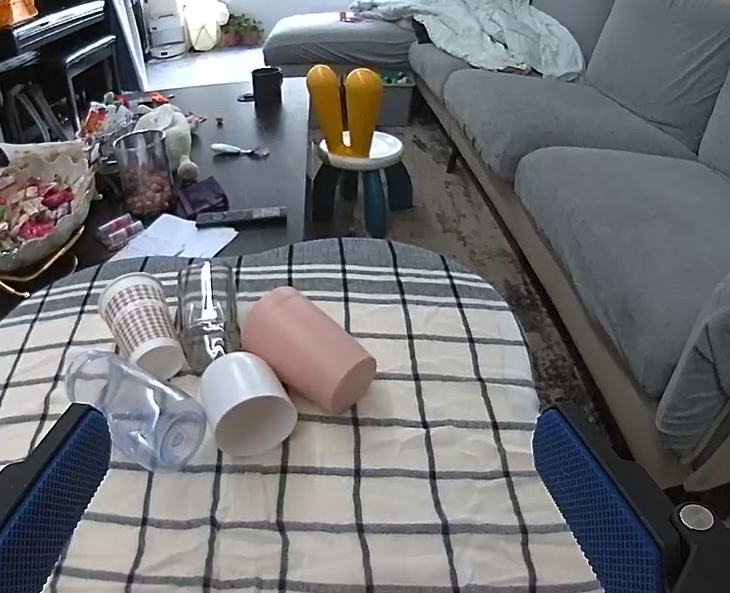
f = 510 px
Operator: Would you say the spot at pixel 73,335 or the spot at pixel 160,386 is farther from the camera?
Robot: spot at pixel 73,335
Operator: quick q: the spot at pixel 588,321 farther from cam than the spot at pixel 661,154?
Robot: no
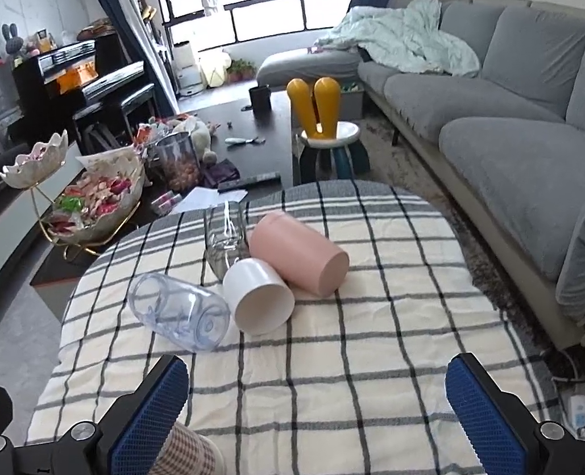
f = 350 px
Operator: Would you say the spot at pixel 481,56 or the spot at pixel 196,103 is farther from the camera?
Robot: spot at pixel 196,103
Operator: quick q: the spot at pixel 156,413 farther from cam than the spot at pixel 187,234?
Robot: no
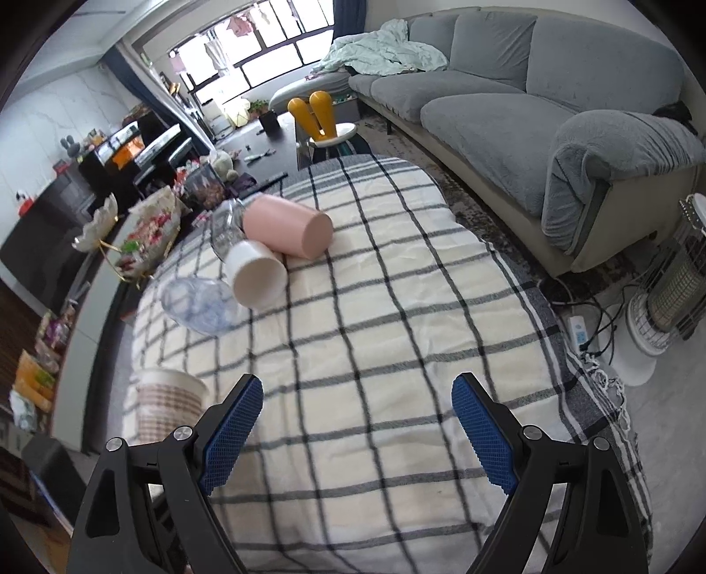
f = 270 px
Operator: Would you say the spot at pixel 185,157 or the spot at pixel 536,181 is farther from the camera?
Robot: spot at pixel 185,157
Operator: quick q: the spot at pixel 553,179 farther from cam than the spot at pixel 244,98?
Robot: no
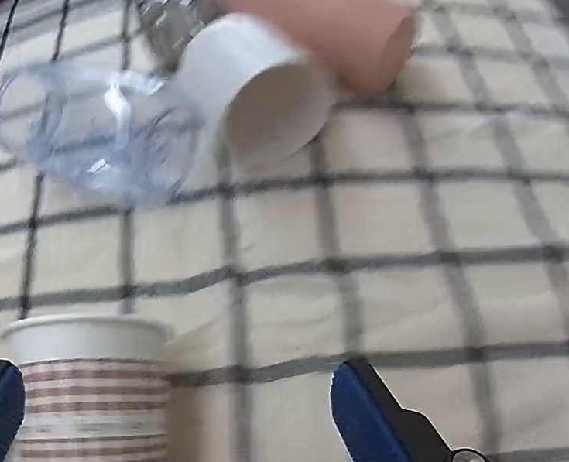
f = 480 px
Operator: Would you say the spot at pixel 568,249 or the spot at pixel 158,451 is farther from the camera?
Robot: spot at pixel 568,249
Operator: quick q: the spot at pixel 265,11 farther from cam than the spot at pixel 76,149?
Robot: yes
